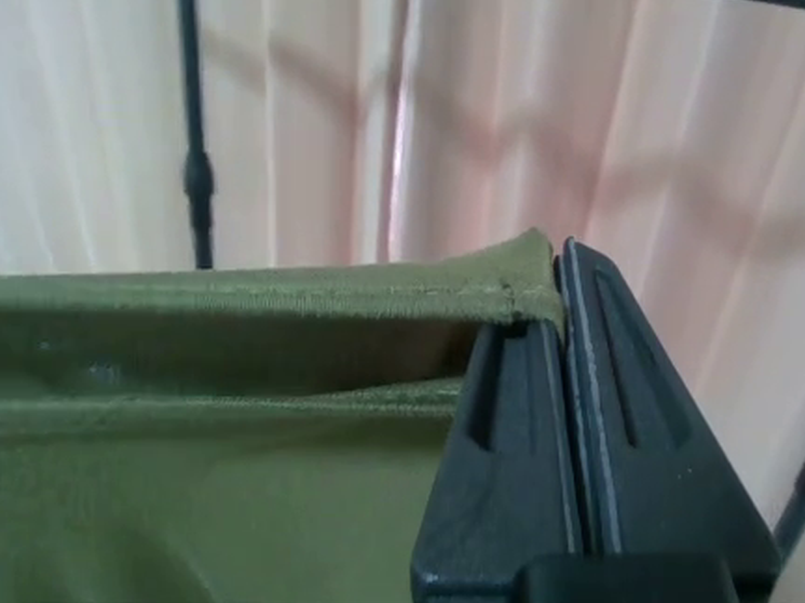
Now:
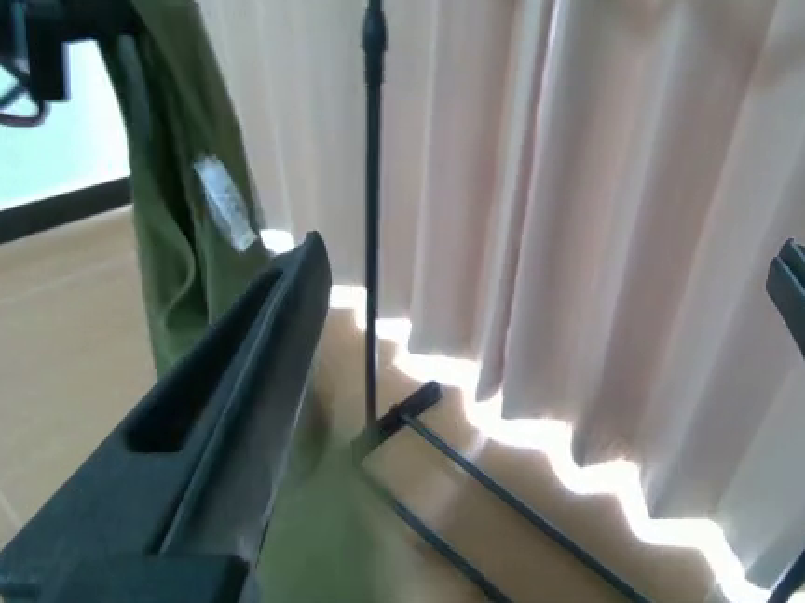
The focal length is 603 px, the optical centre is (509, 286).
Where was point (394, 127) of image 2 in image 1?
[233, 252]
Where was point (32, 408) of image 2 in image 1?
out of view
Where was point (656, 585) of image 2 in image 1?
out of view
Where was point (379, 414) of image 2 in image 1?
hidden
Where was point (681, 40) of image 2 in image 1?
[524, 172]
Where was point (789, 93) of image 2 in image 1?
[629, 220]
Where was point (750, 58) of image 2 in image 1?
[590, 188]
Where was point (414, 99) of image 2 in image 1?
[254, 224]
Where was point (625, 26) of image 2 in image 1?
[469, 157]
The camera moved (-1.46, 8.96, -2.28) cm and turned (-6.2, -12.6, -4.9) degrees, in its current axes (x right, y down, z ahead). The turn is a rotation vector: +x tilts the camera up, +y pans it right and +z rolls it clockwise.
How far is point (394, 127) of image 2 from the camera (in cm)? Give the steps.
Same point in image 1: (233, 252)
Lens distortion: small
With the camera's turn undone = (233, 252) rotated by (6.2, 12.6, 4.9) degrees = (385, 174)
Disparity in y = 174 - 127 = 47 px
Pixels from centre = 174 - 286 = -112 px
Depth = (focal length * move down - pixels from centre * move ahead) / disparity = (603 * 8.96 - (-112) * (-2.28)) / 47 = (5402.88 - 255.36) / 47 = 5147.52 / 47 = 109.5 cm
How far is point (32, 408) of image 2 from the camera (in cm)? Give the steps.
Same point in image 1: out of view, so can't triangulate
Estimated depth ≈ 120.0 cm
